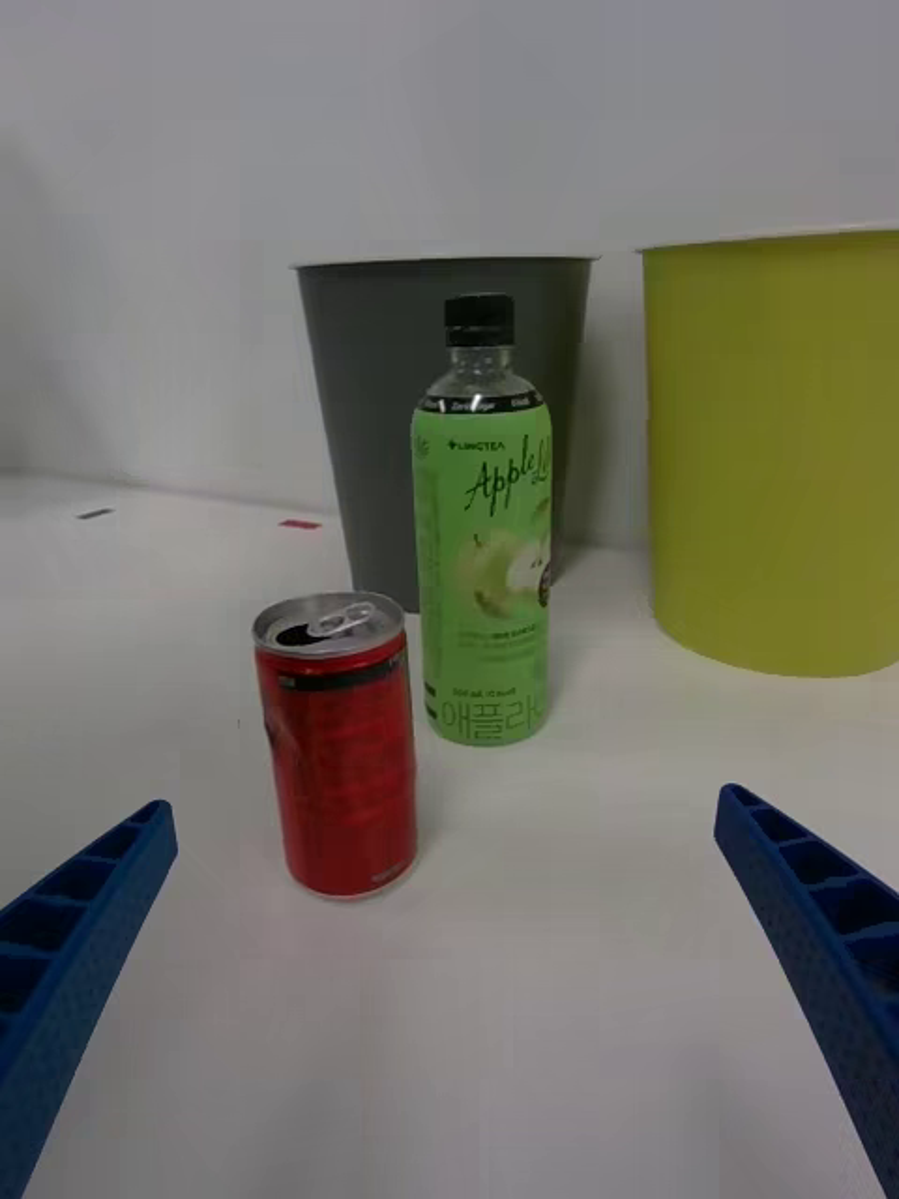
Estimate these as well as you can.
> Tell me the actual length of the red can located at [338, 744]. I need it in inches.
4.4 inches.
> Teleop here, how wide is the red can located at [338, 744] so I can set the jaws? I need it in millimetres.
51 millimetres.
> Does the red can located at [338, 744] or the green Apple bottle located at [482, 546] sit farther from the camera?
The green Apple bottle.
